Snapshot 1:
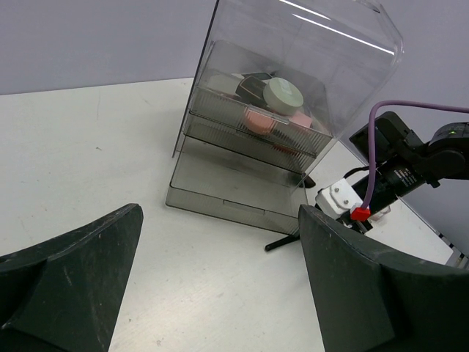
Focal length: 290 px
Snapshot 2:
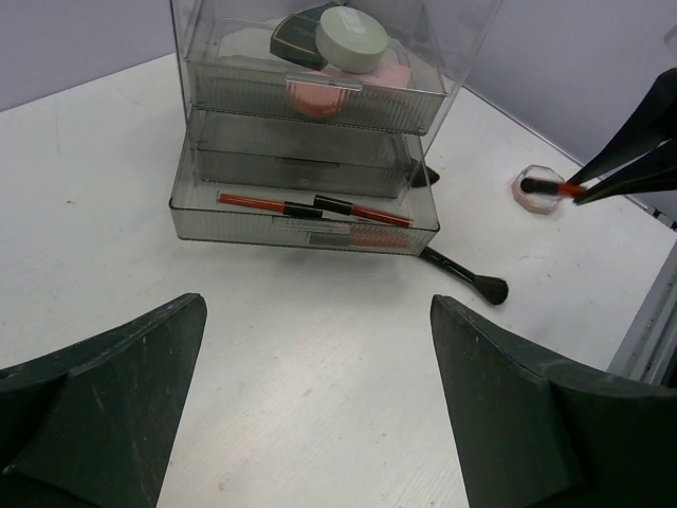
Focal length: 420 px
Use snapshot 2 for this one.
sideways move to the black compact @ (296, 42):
Left 3 centimetres
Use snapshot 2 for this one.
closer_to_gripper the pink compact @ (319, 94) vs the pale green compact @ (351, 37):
The pink compact
